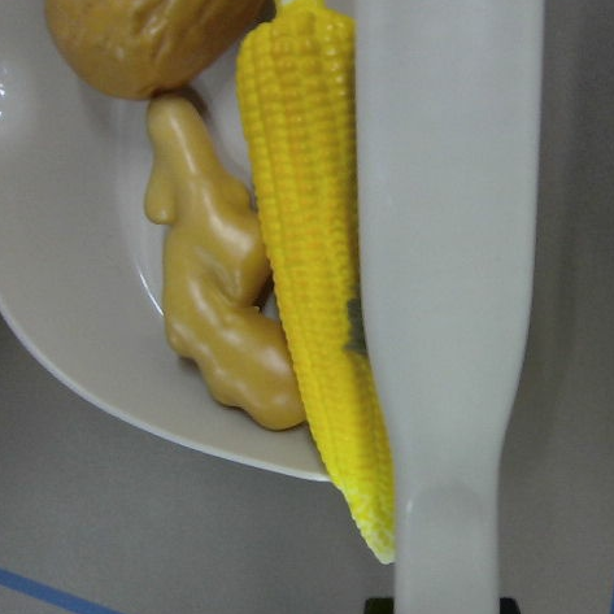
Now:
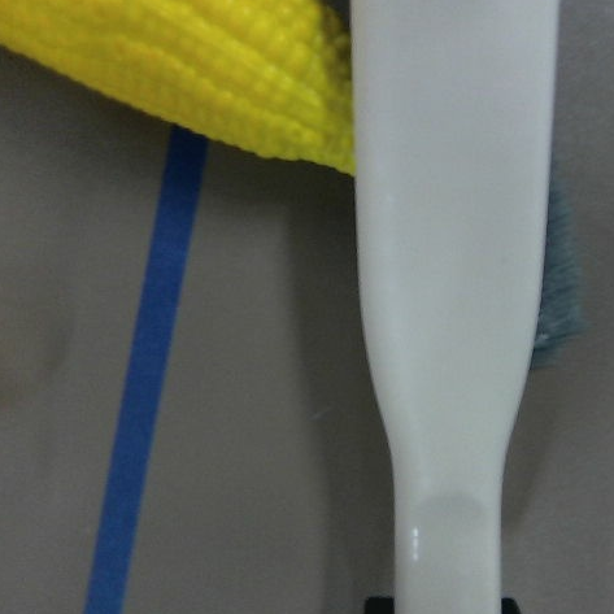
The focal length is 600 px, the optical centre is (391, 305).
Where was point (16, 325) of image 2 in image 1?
[587, 158]
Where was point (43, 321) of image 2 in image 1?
[609, 151]
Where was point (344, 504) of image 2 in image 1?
out of view
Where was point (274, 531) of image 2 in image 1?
out of view
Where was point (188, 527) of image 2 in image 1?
out of view
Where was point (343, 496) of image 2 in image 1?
out of view
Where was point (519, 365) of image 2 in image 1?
moved
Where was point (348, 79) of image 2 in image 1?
out of view
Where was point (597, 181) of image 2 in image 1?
out of view
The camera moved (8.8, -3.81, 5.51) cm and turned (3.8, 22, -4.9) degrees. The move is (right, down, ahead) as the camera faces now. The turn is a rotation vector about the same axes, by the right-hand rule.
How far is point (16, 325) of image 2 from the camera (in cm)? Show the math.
Match in image 1: (587, 158)
Lens distortion: small
With the camera's turn undone = (587, 158) rotated by (-3.8, -22, 4.9) degrees = (359, 213)
Shift in x = 359 − 16 = 343 px
Pixels from centre = 359 − 391 = -32 px
Depth = (focal length × move right − pixels from centre × move ahead) ÷ shift = (600 × 8.8 − (-32) × 5.51) ÷ 343 = (5280 − (-176.32)) ÷ 343 = 5456.32 ÷ 343 = 15.9 cm
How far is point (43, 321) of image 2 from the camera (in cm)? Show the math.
Match in image 1: (609, 151)
Lens distortion: small
With the camera's turn undone = (609, 151) rotated by (-3.8, -22, 4.9) degrees = (378, 210)
Shift in x = 378 − 43 = 335 px
Pixels from centre = 378 − 391 = -13 px
Depth = (focal length × move right − pixels from centre × move ahead) ÷ shift = (600 × 8.8 − (-13) × 5.51) ÷ 335 = (5280 − (-71.63)) ÷ 335 = 5351.63 ÷ 335 = 16.0 cm
